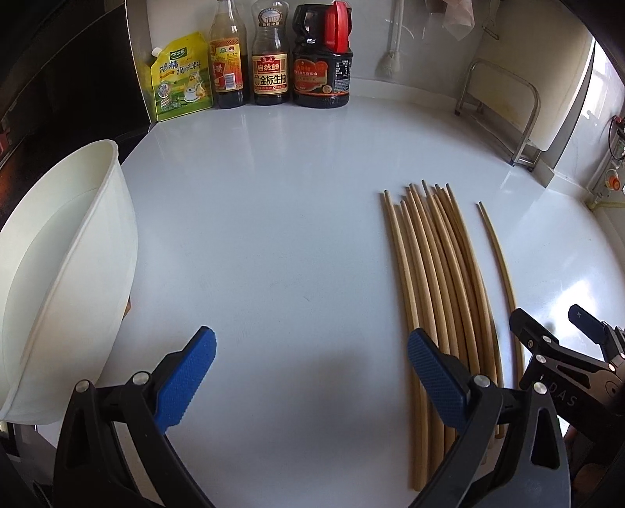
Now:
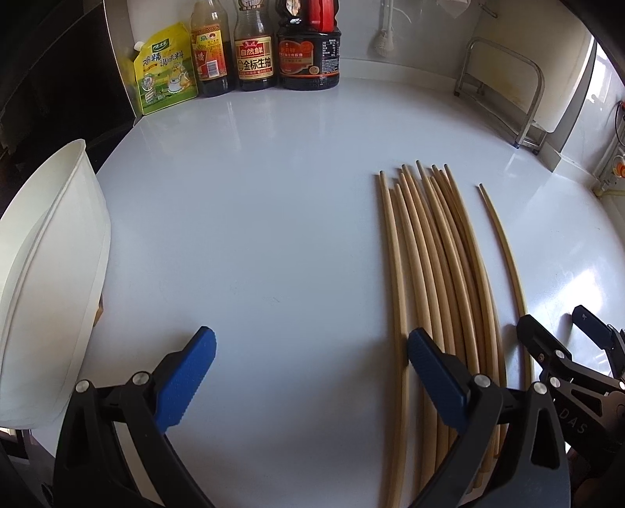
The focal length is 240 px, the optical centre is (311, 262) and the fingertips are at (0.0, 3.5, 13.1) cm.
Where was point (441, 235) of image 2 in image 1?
[444, 247]
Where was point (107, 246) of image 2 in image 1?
[136, 246]
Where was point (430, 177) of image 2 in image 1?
[434, 195]
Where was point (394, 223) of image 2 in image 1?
[400, 236]
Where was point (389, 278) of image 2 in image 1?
[395, 285]
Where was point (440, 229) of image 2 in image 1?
[443, 242]
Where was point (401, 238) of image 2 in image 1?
[407, 249]
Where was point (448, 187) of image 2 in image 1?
[449, 204]
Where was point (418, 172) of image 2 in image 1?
[424, 191]
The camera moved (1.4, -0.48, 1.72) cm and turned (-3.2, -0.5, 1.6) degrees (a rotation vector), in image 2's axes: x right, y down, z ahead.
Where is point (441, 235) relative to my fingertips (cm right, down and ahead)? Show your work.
Same point in image 1: (444, 247)
Lens distortion: too large to triangulate
Depth by eye ~ 14.8 cm
Right of the camera ~ 9.0 cm
Down from the camera ~ -1.8 cm
Offset = (right, down, depth) - fingertips = (9.0, -1.8, 14.8) - (0.0, 3.5, 13.1) = (9.0, -5.3, 1.7) cm
Between the fingers? no
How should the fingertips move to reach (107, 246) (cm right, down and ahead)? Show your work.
Same point in image 1: (136, 246)
Lens distortion: too large to triangulate
Depth by eye ~ 13.6 cm
Right of the camera ~ -15.9 cm
Down from the camera ~ -1.2 cm
Offset = (right, down, depth) - fingertips = (-15.9, -1.2, 13.6) - (0.0, 3.5, 13.1) = (-15.9, -4.7, 0.5) cm
Between the fingers? no
